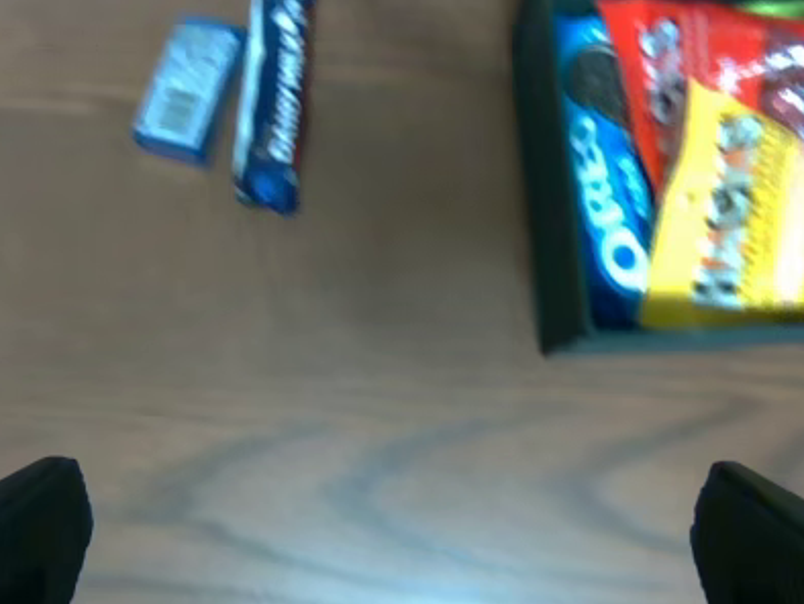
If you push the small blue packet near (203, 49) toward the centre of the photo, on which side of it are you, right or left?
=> Left
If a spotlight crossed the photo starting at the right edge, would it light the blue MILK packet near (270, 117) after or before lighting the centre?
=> After
